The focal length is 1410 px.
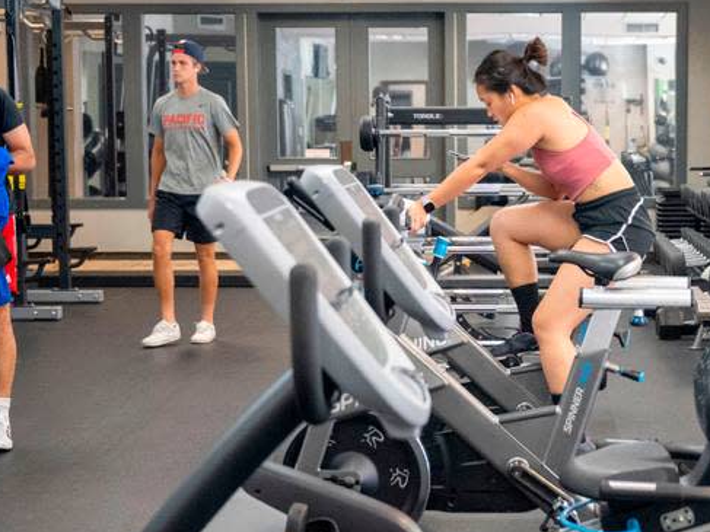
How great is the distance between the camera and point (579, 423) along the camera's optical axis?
3212 mm

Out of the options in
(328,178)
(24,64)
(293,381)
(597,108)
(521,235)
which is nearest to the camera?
(293,381)

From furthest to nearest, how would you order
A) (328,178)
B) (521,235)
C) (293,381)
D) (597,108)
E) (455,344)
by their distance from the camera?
(597,108) → (521,235) → (455,344) → (328,178) → (293,381)

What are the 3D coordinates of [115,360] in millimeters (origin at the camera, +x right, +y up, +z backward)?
(-1209, -482, -7259)

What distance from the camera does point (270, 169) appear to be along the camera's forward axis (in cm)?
1278

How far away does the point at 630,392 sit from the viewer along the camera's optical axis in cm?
606

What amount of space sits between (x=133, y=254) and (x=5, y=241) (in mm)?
7736

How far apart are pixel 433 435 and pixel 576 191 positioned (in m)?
1.67

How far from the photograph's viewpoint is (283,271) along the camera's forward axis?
5.12 feet

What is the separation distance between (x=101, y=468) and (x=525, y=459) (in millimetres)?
2248

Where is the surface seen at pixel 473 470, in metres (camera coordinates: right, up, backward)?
(0.29, -0.50, -3.44)

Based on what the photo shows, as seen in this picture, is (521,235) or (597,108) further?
(597,108)

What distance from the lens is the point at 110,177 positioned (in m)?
12.8

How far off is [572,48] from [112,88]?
404cm

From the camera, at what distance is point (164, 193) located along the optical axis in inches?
309

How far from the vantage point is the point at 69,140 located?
1292cm

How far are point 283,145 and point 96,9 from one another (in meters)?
2.03

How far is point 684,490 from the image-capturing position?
2618mm

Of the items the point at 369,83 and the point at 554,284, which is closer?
the point at 554,284

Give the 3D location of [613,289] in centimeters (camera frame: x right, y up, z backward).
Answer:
(54, -5, -291)

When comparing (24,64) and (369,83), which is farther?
(369,83)

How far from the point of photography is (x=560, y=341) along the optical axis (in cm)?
456

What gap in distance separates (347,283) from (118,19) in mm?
11367
